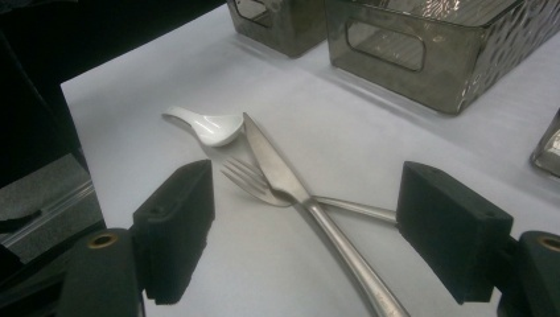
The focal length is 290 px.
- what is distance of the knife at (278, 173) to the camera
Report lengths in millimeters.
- 233 mm, roughly.
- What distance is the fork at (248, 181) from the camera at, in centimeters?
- Estimated at 24.0 cm.
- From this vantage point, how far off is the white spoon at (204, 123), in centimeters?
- It's 30.0 cm away.
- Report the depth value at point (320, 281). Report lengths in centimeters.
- About 17.6 cm.
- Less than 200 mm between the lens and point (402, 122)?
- No
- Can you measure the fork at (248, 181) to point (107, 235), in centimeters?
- roughly 17.5 cm
